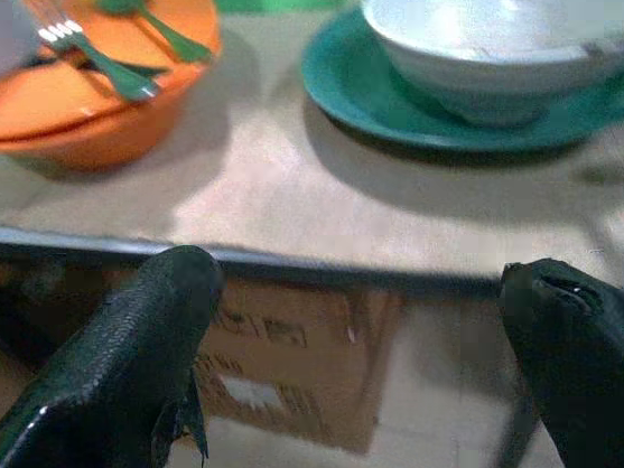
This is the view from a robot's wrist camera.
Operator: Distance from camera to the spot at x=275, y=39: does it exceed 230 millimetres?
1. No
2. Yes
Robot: 2
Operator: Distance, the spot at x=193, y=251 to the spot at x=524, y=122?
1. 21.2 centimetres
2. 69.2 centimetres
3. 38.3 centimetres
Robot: 1
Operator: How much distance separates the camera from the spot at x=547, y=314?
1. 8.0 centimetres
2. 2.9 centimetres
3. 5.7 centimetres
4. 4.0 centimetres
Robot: 1
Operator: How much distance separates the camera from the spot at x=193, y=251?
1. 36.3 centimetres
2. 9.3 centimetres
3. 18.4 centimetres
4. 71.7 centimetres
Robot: 2
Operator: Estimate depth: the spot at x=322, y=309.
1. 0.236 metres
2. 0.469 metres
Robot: 2
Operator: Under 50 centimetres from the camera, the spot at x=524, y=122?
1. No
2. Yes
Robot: 2
